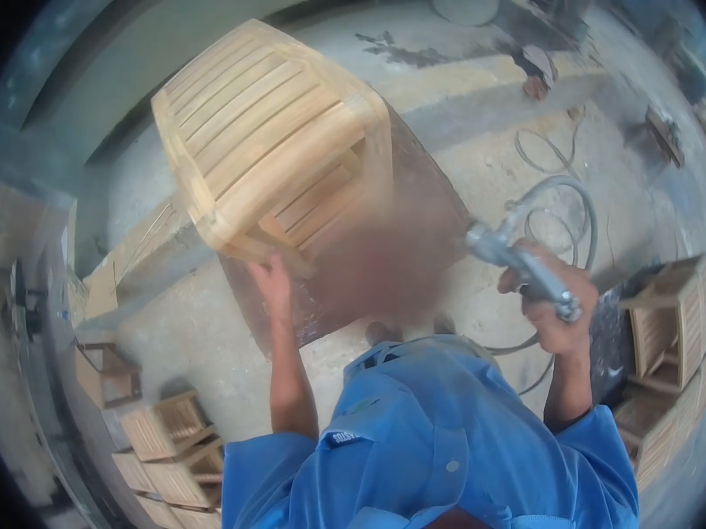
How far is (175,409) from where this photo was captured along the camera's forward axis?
1.337 m

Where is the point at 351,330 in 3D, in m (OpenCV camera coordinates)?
(-0.007, 0.335, 1.345)

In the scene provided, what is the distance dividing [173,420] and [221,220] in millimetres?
1926

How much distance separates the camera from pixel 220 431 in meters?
1.359

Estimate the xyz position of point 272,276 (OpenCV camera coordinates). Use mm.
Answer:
(-138, 20, 452)

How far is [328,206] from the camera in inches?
26.08

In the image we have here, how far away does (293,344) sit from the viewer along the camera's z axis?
17.54 inches

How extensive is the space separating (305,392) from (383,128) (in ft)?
1.420

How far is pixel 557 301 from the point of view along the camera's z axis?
159 mm

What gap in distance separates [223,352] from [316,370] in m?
0.622

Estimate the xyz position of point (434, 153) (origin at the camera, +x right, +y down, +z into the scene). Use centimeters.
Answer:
(43.9, -60.9, 135.3)

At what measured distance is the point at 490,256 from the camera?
0.206 m

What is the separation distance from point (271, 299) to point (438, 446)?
34.7 centimetres

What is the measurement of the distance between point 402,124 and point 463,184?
2.491 feet

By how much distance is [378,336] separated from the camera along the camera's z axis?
1310 millimetres

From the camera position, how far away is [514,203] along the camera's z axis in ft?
0.680

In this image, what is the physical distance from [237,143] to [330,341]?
3.854 ft

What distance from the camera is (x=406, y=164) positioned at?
76.5 cm
